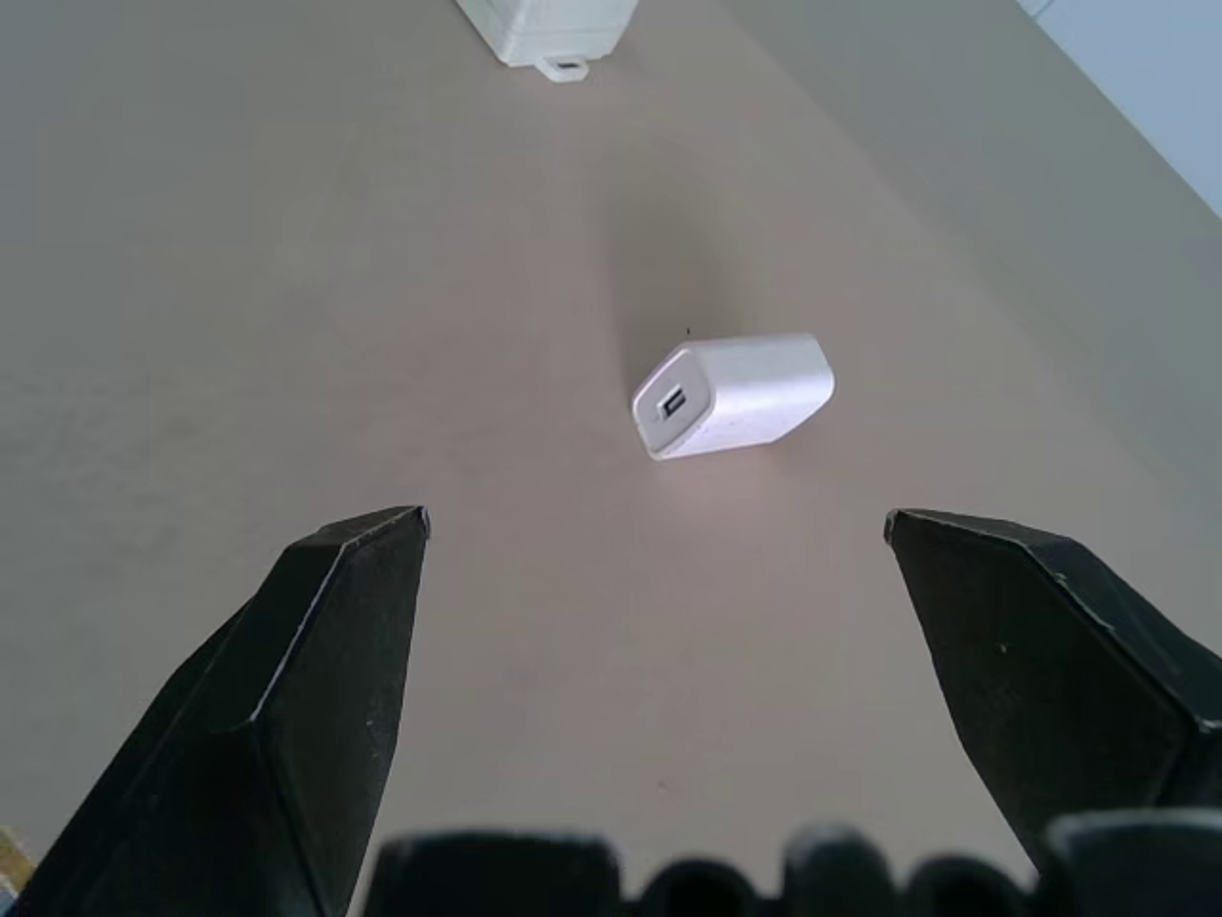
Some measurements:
Tell me the actual length of the charger near 736,398. Answer in cm.
6.1 cm

Estimate how far from the lens the charger near 736,398 is. Answer in cm.
20.7 cm

